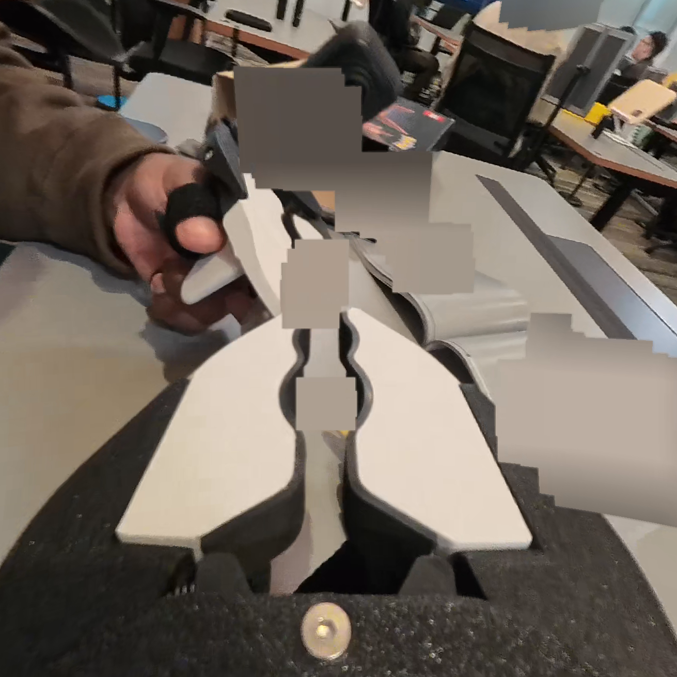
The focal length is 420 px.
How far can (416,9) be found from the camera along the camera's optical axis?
4.04 m

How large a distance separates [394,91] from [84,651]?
25.6cm

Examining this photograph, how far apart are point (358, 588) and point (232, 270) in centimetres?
16.8

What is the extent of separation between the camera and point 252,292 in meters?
0.24

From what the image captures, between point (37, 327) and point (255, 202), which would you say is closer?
point (255, 202)

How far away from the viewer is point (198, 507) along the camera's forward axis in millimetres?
67

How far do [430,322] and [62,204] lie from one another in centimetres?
28.4

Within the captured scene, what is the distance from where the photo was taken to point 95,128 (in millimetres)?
269

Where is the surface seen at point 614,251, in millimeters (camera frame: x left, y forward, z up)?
(-443, 683, 142)

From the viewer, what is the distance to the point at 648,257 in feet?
10.96

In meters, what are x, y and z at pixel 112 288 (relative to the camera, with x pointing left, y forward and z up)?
(0.167, 0.302, 0.038)

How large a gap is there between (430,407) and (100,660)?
0.221 ft

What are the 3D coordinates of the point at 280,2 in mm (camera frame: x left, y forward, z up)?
(264, 1864, 1516)

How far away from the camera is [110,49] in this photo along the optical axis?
0.42m

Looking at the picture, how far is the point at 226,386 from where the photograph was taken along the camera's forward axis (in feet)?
0.30

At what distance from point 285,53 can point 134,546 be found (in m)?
1.90

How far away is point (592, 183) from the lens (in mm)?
4624

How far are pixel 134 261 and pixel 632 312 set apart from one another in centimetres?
57.2

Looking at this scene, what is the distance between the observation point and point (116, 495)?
6.8 cm
